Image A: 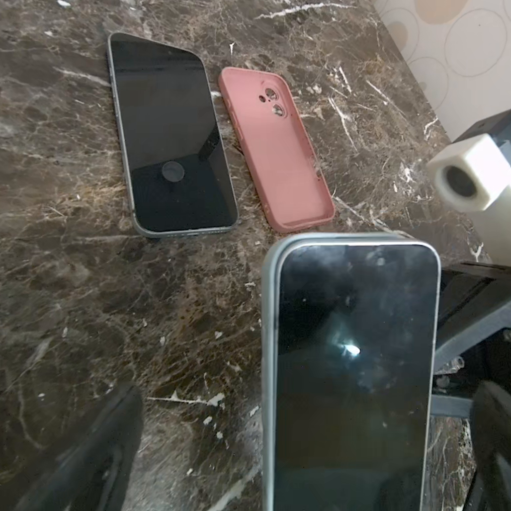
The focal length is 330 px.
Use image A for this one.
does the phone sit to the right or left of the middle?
left

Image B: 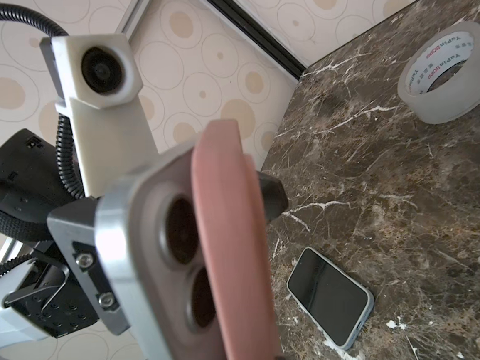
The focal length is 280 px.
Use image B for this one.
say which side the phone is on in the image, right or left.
right

